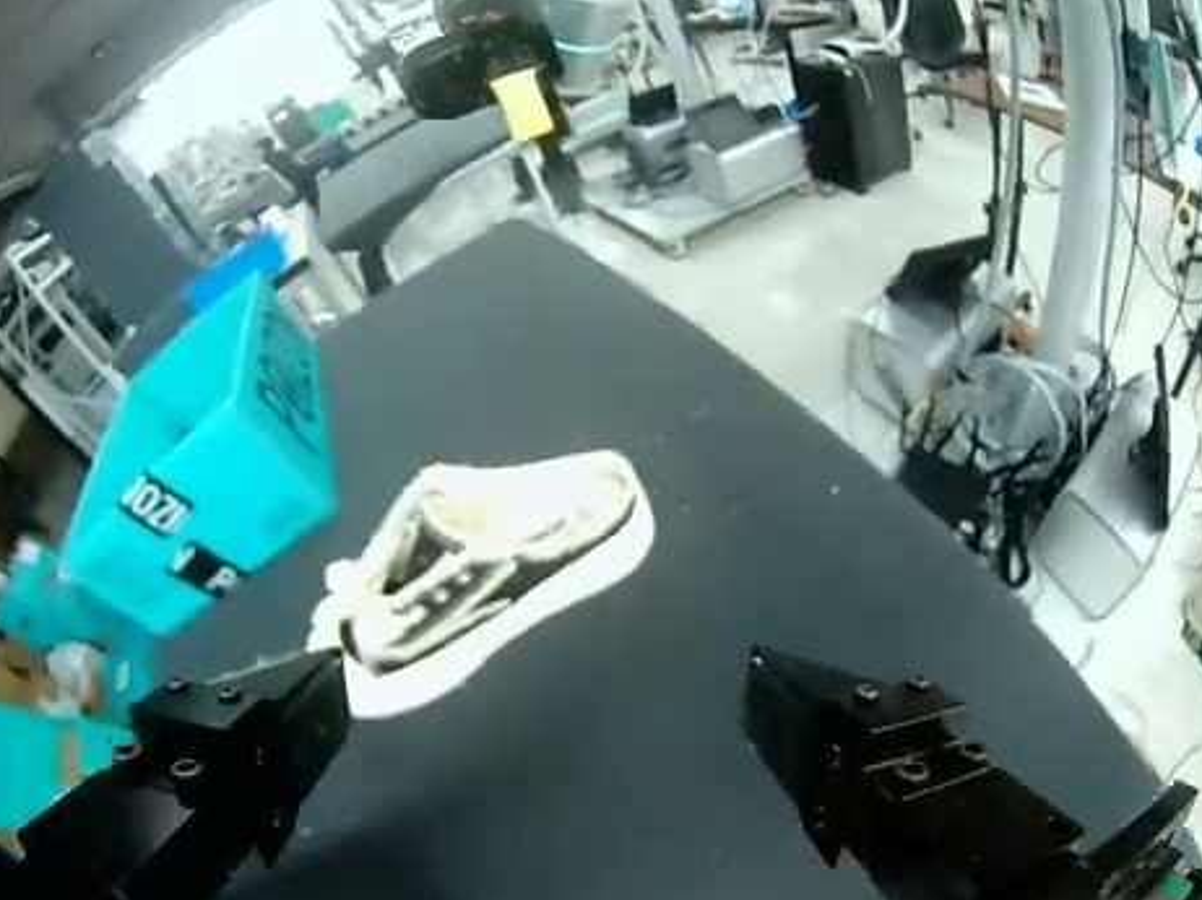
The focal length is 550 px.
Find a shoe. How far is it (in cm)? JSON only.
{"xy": [480, 555], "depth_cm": 29.2}
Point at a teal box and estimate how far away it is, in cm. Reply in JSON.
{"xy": [212, 477], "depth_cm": 42.6}
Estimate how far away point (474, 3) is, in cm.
28.6
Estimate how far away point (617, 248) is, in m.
2.052
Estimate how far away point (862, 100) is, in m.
1.461
